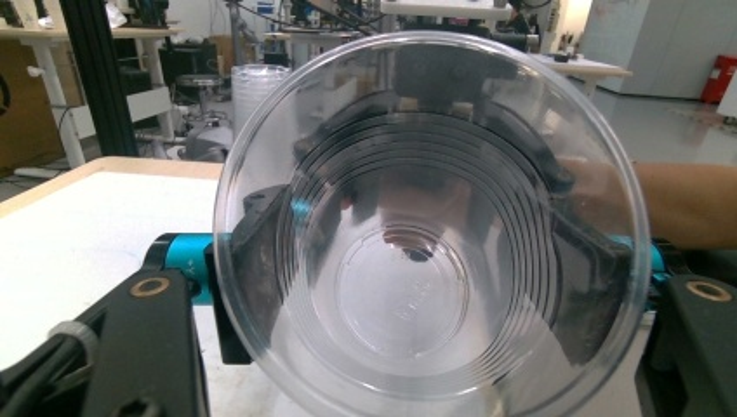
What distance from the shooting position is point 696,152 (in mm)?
3069

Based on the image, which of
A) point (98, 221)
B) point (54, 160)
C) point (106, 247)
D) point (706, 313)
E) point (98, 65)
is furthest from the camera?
point (54, 160)

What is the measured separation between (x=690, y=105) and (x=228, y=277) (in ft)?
20.814

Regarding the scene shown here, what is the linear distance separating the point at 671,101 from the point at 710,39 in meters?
0.738

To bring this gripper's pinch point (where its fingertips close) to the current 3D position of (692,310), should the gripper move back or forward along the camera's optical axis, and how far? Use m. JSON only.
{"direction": "back", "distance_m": 0.052}

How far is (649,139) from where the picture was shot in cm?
328.8

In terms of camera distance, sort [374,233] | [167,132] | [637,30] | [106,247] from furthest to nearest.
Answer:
[637,30] → [167,132] → [106,247] → [374,233]

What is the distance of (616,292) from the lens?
73 millimetres

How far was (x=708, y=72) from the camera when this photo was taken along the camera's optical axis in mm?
4532

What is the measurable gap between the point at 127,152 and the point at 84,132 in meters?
0.945

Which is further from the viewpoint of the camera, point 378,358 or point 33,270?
point 33,270

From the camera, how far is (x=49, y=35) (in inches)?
66.24

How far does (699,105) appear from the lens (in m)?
4.755

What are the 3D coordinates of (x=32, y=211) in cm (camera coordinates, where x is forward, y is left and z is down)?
(44.1, 39.6, 0.3)

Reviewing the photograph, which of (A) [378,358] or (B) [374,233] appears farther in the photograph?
(B) [374,233]

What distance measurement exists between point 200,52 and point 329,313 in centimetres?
350.6

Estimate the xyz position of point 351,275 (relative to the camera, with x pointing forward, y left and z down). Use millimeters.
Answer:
(121, 5, 21)

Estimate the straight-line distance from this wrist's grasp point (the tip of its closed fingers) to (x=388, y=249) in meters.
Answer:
0.015

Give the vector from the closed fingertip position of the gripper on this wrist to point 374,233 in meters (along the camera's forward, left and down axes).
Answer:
(0.014, 0.008, 0.001)

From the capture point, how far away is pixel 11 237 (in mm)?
390

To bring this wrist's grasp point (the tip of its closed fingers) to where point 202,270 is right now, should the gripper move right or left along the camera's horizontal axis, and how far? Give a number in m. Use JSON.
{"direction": "left", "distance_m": 0.045}

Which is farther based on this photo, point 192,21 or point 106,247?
point 192,21

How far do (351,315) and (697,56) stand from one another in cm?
616.2

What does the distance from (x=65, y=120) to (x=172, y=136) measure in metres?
0.869

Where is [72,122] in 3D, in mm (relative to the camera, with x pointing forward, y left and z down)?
(1871, 1484, -432)

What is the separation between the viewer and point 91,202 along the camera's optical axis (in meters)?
0.467

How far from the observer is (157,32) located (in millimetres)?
2280
